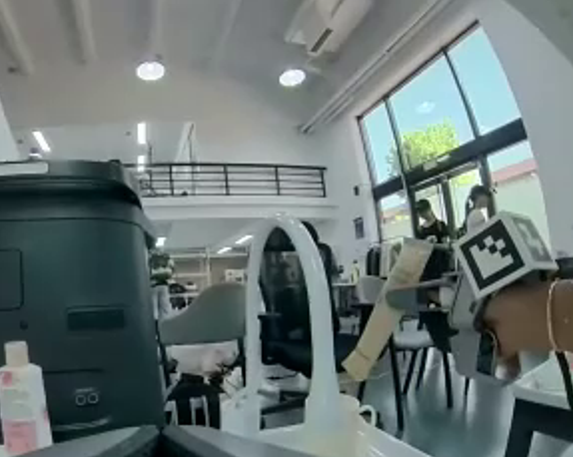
Is the surface at (x=200, y=56) out past 9 m from the camera? Yes or no?
=> No.
From the camera, how far is the surface at (x=26, y=112)? Reply in plain English.
=> The depth is 4.26 m.
What depth does the camera see the surface at (x=164, y=122) at? Reply in plain English.
=> Approximately 5.67 m.
quick q: the surface at (x=78, y=62) under 2 m from the cam? Yes or no?
=> No.
Is the surface at (x=152, y=336) farther from the camera than the surface at (x=390, y=198), or is it the other way around? Reply in plain English.
=> The surface at (x=390, y=198) sits farther back.
If I'm looking through this camera, how far away is the surface at (x=396, y=424)? Reply in plain English.
=> The surface at (x=396, y=424) sits about 1.45 m away.
What is the distance between the surface at (x=396, y=424) and the surface at (x=390, y=198), measured point to point? Reply in plain English.
=> The distance is about 5.22 m.
